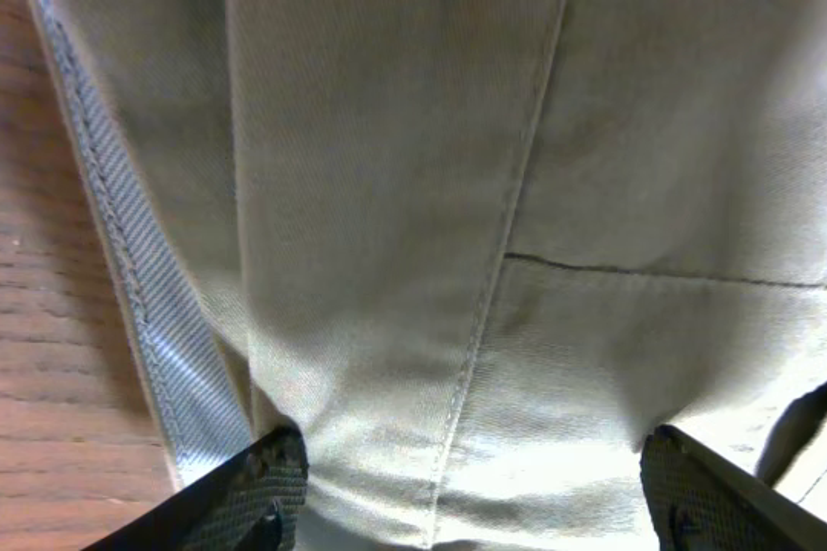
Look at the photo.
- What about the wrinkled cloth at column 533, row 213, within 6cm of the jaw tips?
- yep
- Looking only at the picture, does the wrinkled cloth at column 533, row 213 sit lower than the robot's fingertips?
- nope
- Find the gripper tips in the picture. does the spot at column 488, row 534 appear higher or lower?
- lower
